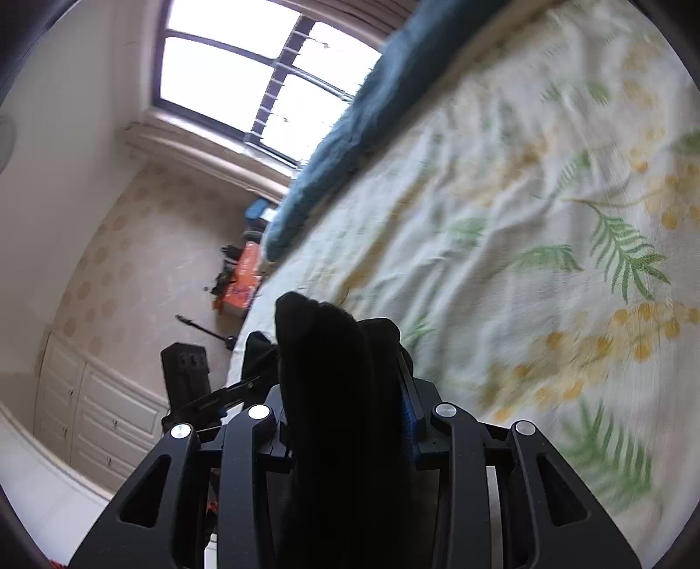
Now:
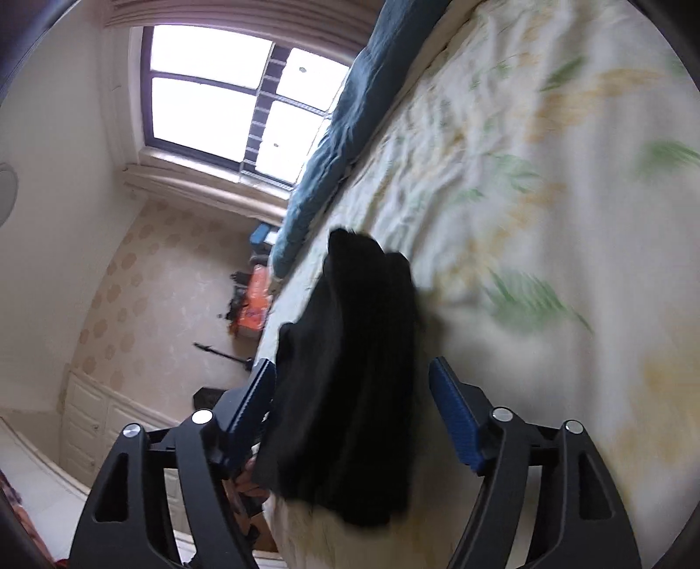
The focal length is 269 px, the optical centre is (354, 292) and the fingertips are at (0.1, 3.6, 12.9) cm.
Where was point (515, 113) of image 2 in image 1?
[624, 158]
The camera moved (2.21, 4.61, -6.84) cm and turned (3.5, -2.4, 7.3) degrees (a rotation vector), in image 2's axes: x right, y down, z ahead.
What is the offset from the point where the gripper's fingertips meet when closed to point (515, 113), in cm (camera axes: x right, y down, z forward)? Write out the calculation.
Match in image 1: (624, 158)
Lens distortion: too large to triangulate
Depth by eye ≈ 13.8 cm
Right of the camera ≈ 11.8 cm
Down from the camera ≈ -13.2 cm
From the fingertips = (right, down, depth) - fingertips = (11.8, -13.2, 13.8) - (0.1, 3.6, 12.9) = (11.7, -16.8, 0.9) cm
Between the fingers? no
